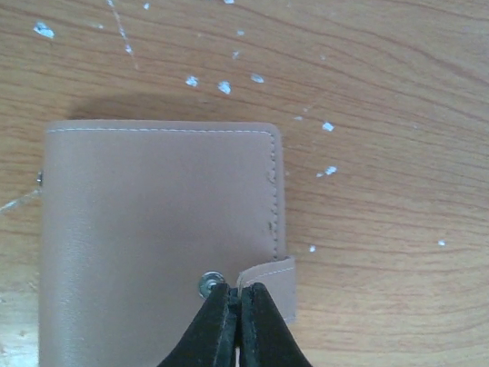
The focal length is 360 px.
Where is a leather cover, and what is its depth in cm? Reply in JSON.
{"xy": [154, 205], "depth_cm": 10.6}
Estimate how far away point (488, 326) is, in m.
0.167
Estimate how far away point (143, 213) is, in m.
0.106
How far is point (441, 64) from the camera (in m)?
0.161
